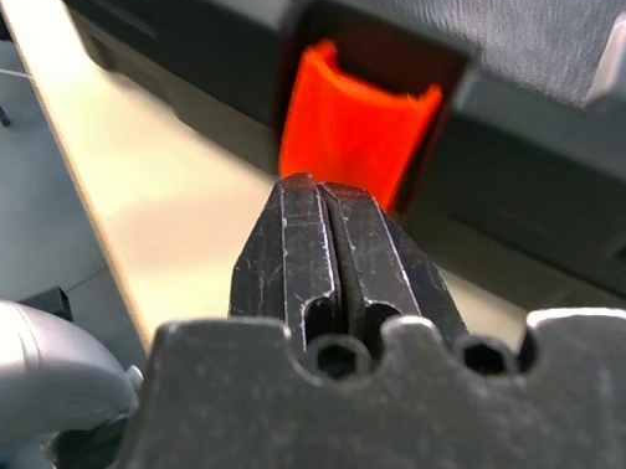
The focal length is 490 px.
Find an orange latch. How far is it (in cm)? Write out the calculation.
Position in the image: (355, 134)
Endpoints: (291, 101), (414, 154)
Span in the image = √((414 − 291)² + (154 − 101)²) = 134 px
Real span ≈ 3.1 cm
Distance from the camera = focal length × real span / span in the image = 490 × 3.1 / 134 = 11.3 cm
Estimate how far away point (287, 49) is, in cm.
11.1
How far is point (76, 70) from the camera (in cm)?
19.6
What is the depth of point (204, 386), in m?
0.048
